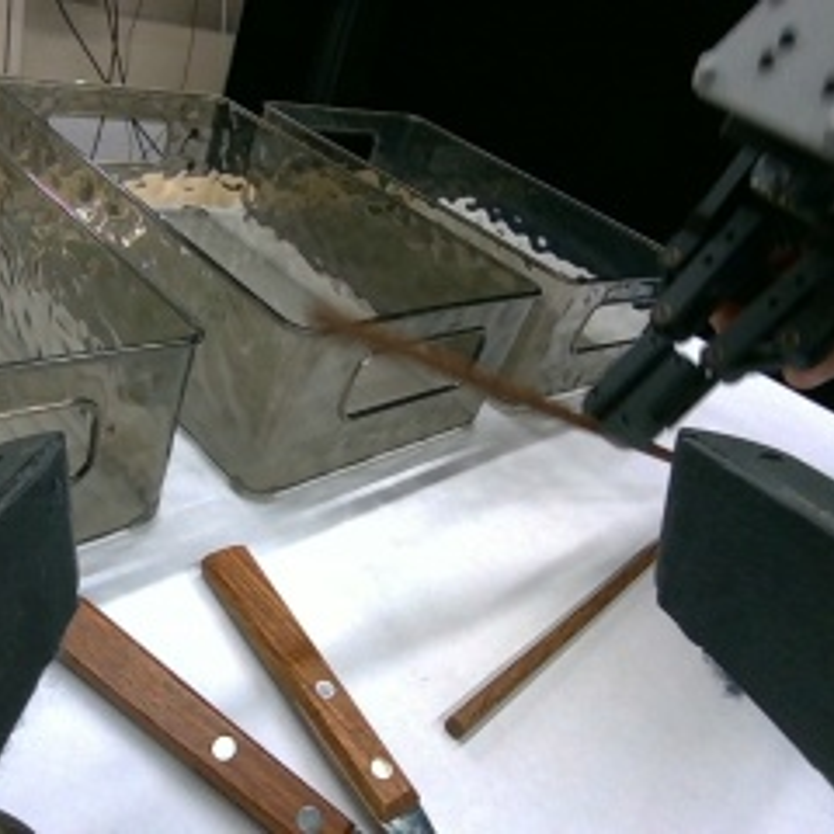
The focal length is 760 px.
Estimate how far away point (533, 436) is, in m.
0.392
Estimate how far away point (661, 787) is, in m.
0.232
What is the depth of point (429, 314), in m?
0.287
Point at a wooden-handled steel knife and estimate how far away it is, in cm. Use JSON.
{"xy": [102, 651], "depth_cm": 20.7}
